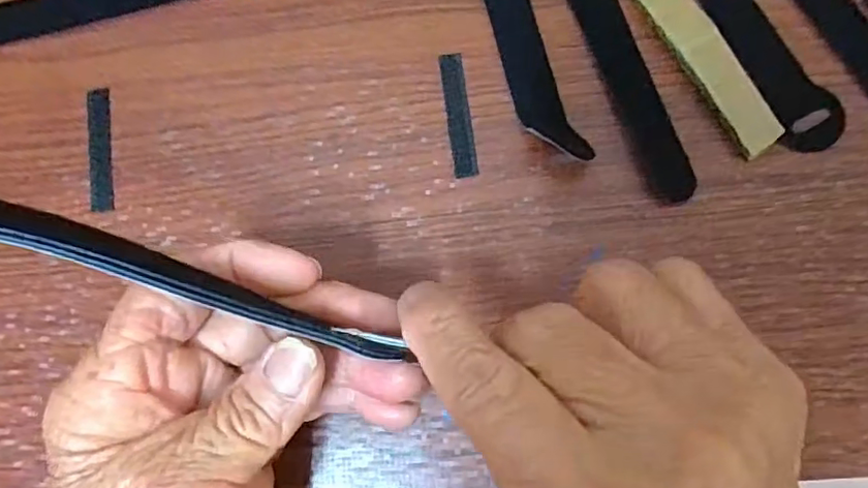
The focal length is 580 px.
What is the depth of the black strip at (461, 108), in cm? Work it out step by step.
Endpoints: (449, 53), (467, 177)
Real size ≈ 5.3 cm
Apparent size = √((467 - 449)² + (177 - 53)²) = 125 px
Depth = focal length × real size / apparent size = 580 × 5.3 / 125 = 24.6 cm
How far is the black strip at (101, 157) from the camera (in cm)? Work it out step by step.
Endpoints: (97, 88), (102, 212)
Real size ≈ 5.3 cm
Apparent size = √((102 - 97)² + (212 - 88)²) = 124 px
Depth = focal length × real size / apparent size = 580 × 5.3 / 124 = 24.8 cm
